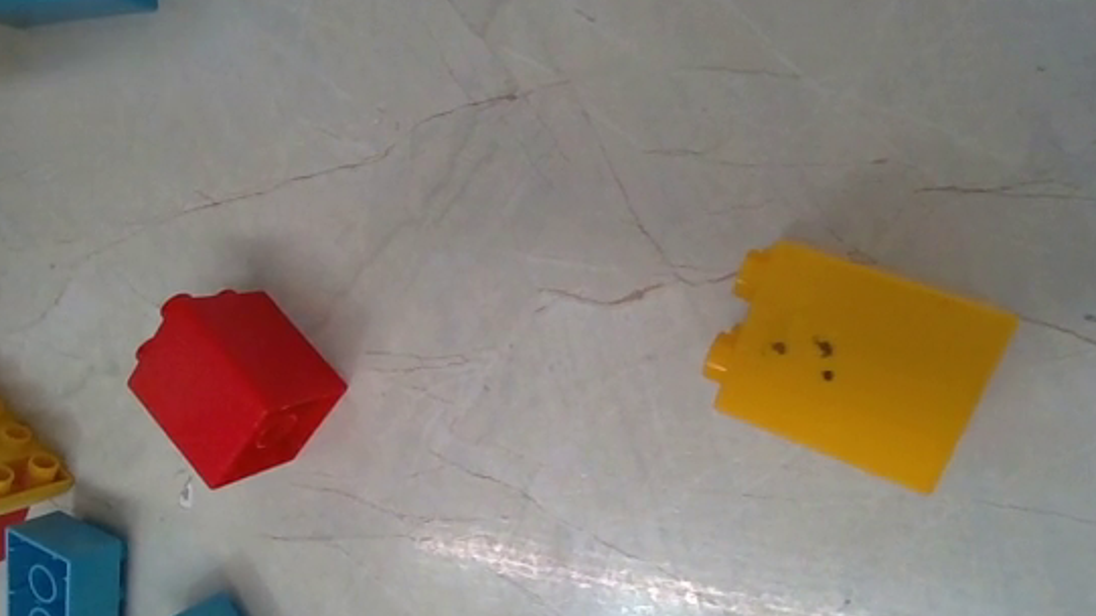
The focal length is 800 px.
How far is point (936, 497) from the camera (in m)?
0.158
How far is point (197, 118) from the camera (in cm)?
22.3
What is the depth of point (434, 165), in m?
0.193
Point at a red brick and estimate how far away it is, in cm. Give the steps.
Pixel: (238, 386)
Edge pixels: (163, 306), (295, 454)
Size in pixels = √((295 - 163)² + (454 - 306)²) = 198 px
True size ≈ 5.2 cm
Distance from the camera = focal length × true size / size in pixels = 800 × 5.2 / 198 = 21.0 cm
